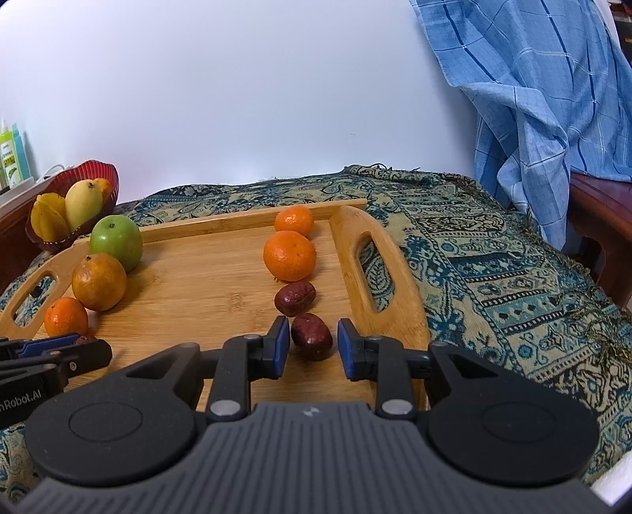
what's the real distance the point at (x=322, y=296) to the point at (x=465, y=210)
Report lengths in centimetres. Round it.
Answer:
Approx. 26 centimetres.
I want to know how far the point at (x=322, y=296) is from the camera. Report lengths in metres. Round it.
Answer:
Approx. 0.21 metres.
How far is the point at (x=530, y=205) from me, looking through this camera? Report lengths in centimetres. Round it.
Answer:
Approx. 41 centimetres.
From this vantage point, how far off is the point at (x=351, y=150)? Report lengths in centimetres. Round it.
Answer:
Approx. 61 centimetres.
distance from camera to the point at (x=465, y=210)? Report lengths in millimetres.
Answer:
Approx. 361 millimetres.
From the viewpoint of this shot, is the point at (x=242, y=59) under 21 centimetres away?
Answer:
No.
